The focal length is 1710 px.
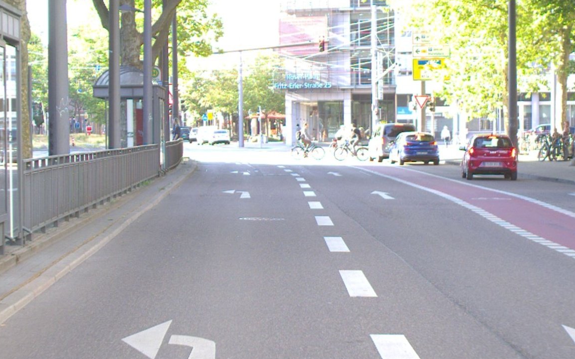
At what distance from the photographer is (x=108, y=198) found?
2797 cm

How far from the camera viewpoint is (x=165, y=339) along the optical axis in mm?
12872

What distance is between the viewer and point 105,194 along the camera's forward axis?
90.9 ft

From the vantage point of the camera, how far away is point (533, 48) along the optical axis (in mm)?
79311

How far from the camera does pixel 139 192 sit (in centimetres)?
3568

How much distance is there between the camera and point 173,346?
40.6 ft

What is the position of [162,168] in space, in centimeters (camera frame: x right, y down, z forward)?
(-316, -27, 4331)

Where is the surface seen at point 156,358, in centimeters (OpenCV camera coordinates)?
(-90, 122, 1171)

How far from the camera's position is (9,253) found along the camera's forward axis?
16.4m

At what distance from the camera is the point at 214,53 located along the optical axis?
7593cm

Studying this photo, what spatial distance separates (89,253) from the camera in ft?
67.0
